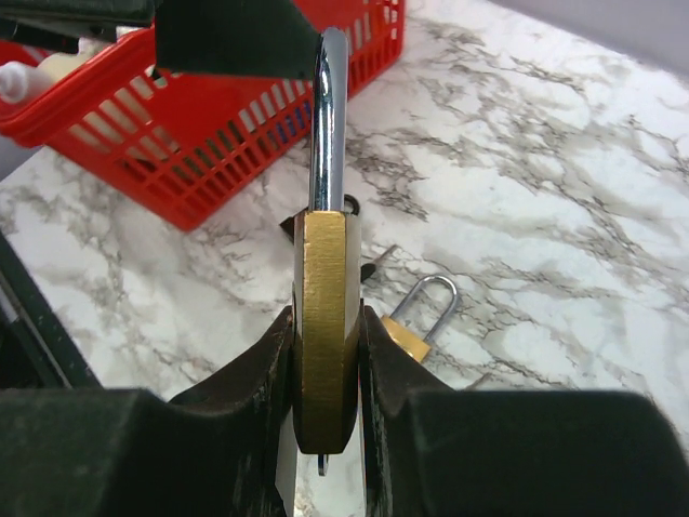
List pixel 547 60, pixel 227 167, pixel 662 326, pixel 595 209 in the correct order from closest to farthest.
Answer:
pixel 662 326
pixel 595 209
pixel 227 167
pixel 547 60

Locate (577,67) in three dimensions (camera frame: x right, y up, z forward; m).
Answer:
(0.289, 0.237, 0.520)

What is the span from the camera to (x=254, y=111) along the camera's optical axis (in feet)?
1.52

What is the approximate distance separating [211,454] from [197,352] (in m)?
0.44

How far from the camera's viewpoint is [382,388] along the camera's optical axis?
7.9cm

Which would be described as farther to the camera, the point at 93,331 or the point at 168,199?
the point at 93,331

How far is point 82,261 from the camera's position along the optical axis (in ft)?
1.80

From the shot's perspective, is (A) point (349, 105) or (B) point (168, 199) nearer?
(B) point (168, 199)

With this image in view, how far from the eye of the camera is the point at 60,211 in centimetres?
59.5

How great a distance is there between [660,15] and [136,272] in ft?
2.21

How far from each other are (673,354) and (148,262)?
561mm

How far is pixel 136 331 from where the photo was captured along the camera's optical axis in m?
0.49

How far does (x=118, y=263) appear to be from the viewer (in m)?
0.53

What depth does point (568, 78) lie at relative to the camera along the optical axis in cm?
51.7

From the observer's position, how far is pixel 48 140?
0.32 meters

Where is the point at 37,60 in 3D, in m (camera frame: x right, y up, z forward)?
(-0.356, 0.230, 0.491)

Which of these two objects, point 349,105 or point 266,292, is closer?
point 266,292

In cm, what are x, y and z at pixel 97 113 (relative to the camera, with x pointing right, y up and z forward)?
(-19.7, 11.6, 33.8)

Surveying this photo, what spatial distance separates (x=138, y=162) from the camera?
0.41 m

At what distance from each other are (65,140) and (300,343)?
0.34m

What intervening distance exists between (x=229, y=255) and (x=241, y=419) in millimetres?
457

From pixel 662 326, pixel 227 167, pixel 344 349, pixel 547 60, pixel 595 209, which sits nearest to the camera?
pixel 344 349

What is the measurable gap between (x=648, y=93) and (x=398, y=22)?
305 millimetres
